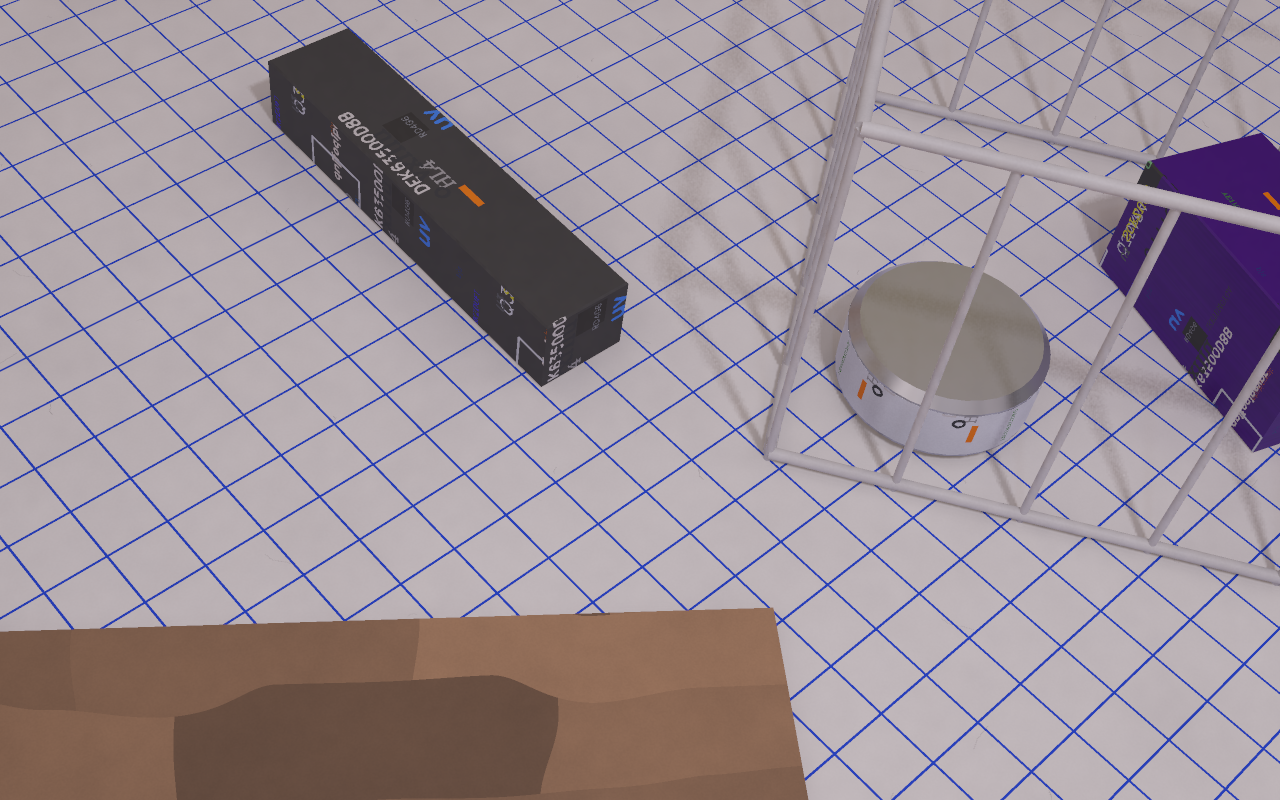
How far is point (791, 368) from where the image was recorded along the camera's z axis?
24.23 inches

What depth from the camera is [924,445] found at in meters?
0.663

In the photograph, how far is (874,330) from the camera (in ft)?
2.179

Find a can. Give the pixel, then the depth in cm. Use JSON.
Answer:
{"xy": [911, 343], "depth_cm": 66.2}

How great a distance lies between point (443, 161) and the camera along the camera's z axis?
0.696 metres

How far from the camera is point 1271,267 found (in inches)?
26.37

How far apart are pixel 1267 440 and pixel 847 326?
18.6 centimetres

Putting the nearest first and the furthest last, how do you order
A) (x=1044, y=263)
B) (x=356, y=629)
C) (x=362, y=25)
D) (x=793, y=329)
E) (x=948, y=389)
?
(x=356, y=629) → (x=948, y=389) → (x=793, y=329) → (x=1044, y=263) → (x=362, y=25)

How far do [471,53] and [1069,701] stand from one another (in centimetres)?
42.1

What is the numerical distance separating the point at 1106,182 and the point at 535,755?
27.0 centimetres

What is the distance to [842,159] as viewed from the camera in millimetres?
597

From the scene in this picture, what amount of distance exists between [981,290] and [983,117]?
0.503 ft

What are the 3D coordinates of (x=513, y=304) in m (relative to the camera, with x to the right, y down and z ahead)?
(-0.051, -0.038, 0.654)

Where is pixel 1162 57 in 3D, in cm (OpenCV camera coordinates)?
(27.7, -18.2, 86.3)

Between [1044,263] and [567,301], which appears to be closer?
[567,301]

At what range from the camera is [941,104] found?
817mm

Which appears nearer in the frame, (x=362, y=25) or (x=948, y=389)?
(x=948, y=389)

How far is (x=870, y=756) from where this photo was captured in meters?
0.580
